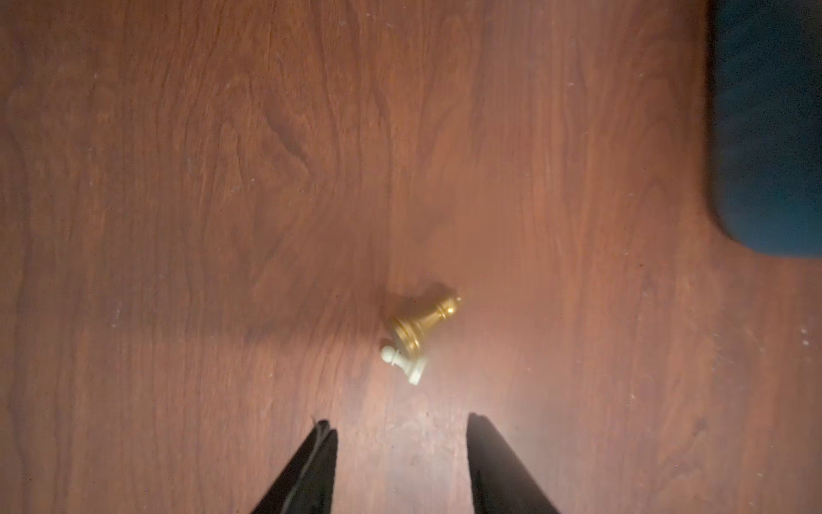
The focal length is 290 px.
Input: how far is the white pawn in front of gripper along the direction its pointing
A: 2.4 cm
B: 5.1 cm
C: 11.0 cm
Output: B
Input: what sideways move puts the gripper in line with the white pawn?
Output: right by 0.3 cm
